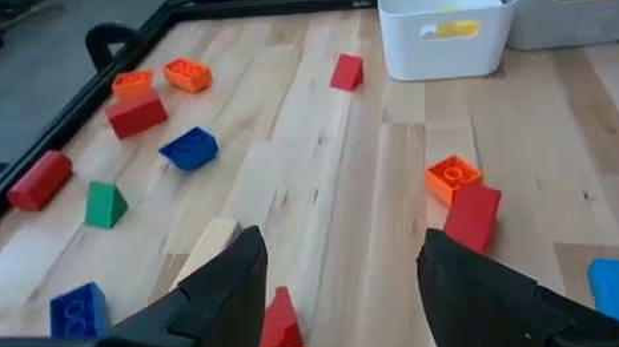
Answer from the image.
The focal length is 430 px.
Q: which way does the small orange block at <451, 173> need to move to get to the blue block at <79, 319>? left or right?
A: Left
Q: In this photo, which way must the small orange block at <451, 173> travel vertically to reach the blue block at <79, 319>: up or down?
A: Down
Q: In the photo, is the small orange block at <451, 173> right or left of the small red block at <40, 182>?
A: Right
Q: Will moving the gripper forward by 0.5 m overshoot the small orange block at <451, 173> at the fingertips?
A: Yes
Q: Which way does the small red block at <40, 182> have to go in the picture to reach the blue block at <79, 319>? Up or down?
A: Down
